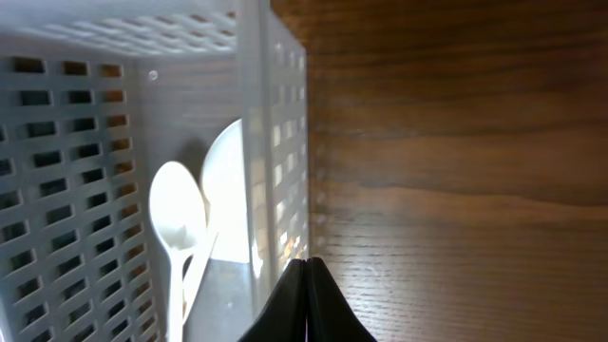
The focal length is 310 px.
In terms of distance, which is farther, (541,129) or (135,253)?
(135,253)

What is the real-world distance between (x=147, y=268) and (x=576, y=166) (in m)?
0.24

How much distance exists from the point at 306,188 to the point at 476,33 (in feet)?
0.36

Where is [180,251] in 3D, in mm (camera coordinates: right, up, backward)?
(-75, -51, -191)

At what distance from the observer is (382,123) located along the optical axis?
15.6cm

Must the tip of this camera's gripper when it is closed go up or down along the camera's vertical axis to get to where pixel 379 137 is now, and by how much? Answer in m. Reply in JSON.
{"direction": "up", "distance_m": 0.051}

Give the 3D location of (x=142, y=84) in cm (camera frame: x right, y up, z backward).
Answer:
(-9.2, 5.0, -17.8)

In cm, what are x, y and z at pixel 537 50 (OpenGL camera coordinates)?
(10.3, 5.2, -13.3)

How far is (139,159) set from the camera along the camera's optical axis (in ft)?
0.61

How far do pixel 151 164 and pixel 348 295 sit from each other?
0.472 ft

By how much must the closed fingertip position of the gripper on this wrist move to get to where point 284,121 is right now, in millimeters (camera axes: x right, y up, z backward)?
(-7, 56, -42)

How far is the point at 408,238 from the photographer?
0.546ft

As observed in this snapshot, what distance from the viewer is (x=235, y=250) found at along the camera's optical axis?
0.19m

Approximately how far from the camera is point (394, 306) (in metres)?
0.18

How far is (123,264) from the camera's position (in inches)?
7.21

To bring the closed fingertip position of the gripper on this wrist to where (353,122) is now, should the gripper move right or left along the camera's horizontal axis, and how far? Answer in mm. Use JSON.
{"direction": "right", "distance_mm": 27}

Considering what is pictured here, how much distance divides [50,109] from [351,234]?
160 millimetres

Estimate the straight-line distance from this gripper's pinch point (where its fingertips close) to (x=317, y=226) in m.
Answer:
0.08

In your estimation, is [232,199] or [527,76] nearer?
[527,76]

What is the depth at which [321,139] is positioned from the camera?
16.5cm

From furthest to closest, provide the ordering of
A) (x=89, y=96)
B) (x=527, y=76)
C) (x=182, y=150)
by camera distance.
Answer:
(x=182, y=150), (x=89, y=96), (x=527, y=76)

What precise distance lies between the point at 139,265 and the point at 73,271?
4.3 cm

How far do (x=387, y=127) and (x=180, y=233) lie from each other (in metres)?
0.14

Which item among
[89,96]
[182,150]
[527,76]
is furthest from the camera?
[182,150]

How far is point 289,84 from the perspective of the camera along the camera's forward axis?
0.462 ft

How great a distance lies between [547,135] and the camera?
5.48 inches

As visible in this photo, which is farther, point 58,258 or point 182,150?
point 182,150
